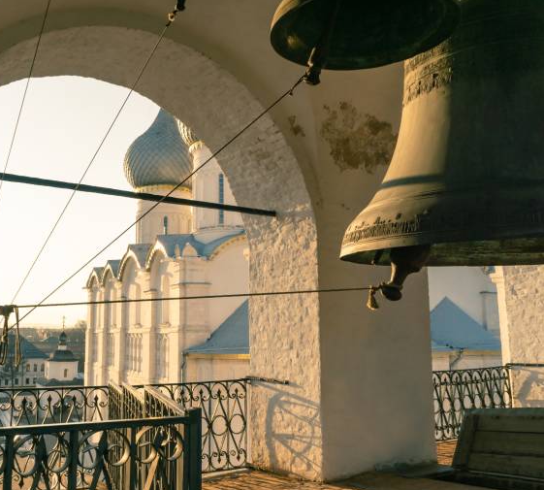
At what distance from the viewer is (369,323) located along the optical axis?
5801 mm

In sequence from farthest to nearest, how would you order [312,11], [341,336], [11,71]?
1. [341,336]
2. [11,71]
3. [312,11]

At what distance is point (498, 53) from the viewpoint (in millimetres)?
2592

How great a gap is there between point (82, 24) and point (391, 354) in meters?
3.84

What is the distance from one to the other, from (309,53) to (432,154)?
25.4 inches

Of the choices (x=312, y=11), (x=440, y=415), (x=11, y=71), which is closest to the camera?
(x=312, y=11)

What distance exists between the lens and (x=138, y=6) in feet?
16.1

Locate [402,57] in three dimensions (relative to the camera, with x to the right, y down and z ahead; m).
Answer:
(0.52, -0.74, 2.51)

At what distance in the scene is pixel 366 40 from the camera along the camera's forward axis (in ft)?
8.47

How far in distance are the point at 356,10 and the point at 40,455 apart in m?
2.25

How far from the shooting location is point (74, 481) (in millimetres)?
2634

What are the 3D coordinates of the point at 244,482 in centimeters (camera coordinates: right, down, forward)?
(-23, 203, 538)

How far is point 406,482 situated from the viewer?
5225 mm

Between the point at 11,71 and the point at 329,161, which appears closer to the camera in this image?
the point at 11,71

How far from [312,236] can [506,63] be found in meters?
3.25

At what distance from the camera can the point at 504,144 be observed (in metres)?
2.43

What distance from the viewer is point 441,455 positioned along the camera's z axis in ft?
21.3

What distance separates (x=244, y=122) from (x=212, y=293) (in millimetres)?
15359

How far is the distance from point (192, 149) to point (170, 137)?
332cm

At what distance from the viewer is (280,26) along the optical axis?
2243mm

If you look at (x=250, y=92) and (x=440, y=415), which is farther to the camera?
(x=440, y=415)

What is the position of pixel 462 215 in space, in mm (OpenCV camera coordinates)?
(689, -105, 2292)

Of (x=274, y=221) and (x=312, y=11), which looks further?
(x=274, y=221)
